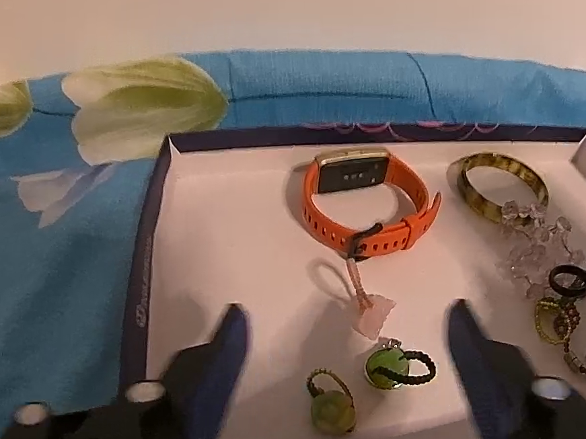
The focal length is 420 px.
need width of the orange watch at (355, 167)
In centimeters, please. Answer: Approx. 6.7 cm
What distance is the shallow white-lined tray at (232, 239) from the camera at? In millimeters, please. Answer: Approx. 198 mm
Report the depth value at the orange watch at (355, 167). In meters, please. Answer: Approx. 0.224 m
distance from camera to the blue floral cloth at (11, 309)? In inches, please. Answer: Approx. 5.8 in
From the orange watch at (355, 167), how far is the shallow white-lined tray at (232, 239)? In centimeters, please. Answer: Approx. 7.6 cm
